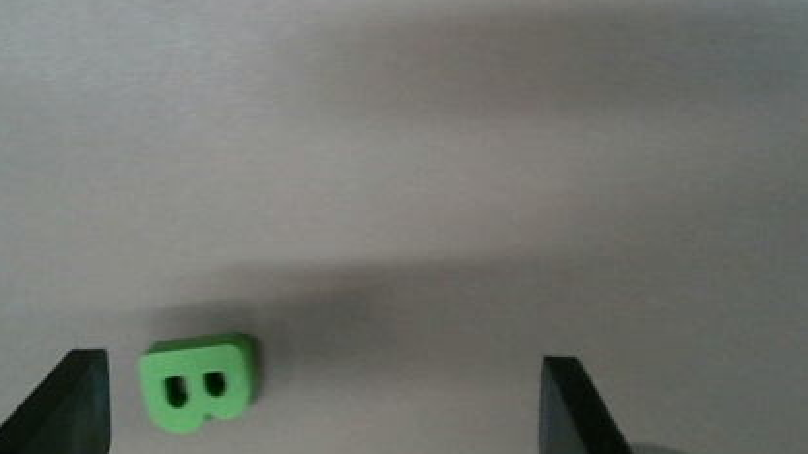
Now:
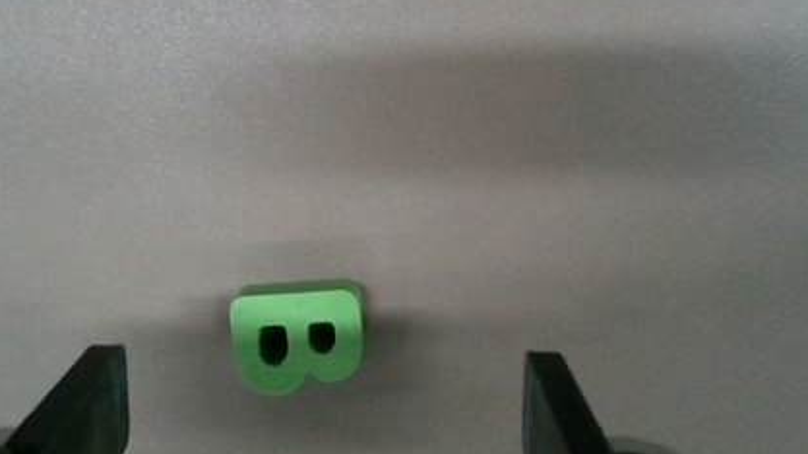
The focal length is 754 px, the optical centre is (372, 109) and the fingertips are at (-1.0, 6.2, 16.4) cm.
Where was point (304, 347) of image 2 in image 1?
[201, 393]
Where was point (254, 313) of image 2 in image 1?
[159, 366]
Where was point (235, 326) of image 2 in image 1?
[145, 376]
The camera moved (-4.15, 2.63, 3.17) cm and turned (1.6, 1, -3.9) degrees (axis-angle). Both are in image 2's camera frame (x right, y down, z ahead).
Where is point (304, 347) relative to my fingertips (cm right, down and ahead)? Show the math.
Match in image 1: (201, 393)
Lens distortion: small
With the camera's turn undone = (201, 393) rotated by (-1.6, -1, 3.9) degrees = (165, 406)
Disparity in x = 165 - 304 = -139 px
Pixels from centre = 165 - 372 = -207 px
Depth = (focal length × move right - pixels from centre × move ahead) / disparity = (754 × (-4.15) - (-207) × 3.17) / (-139) = (-3129.1 - (-656.19)) / (-139) = -2472.91 / (-139) = 17.8 cm
Right of the camera = (x - centre x) × depth / focal length = (304 - 372) × 17.8 / 754 = -1.6 cm
Down from the camera = (y - centre y) × depth / focal length = (347 - 109) × 17.8 / 754 = 5.6 cm
From the fingertips = (right, down, depth) - fingertips = (-1.6, 5.6, 17.8) - (-1.0, 6.2, 16.4) = (-0.6, -0.6, 1.4) cm
Between the fingers? maybe
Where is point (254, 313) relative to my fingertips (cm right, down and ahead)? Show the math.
Match in image 1: (159, 366)
Lens distortion: small
With the camera's turn undone = (159, 366) rotated by (-1.6, -1, 3.9) degrees = (125, 375)
Disparity in x = 125 - 254 = -129 px
Pixels from centre = 125 - 372 = -247 px
Depth = (focal length × move right - pixels from centre × move ahead) / disparity = (754 × (-4.15) - (-247) × 3.17) / (-129) = (-3129.1 - (-782.99)) / (-129) = -2346.11 / (-129) = 18.2 cm
Right of the camera = (x - centre x) × depth / focal length = (254 - 372) × 18.2 / 754 = -2.8 cm
Down from the camera = (y - centre y) × depth / focal length = (313 - 109) × 18.2 / 754 = 4.9 cm
From the fingertips = (right, down, depth) - fingertips = (-2.8, 4.9, 18.2) - (-1.0, 6.2, 16.4) = (-1.8, -1.3, 1.8) cm
Between the fingers? no
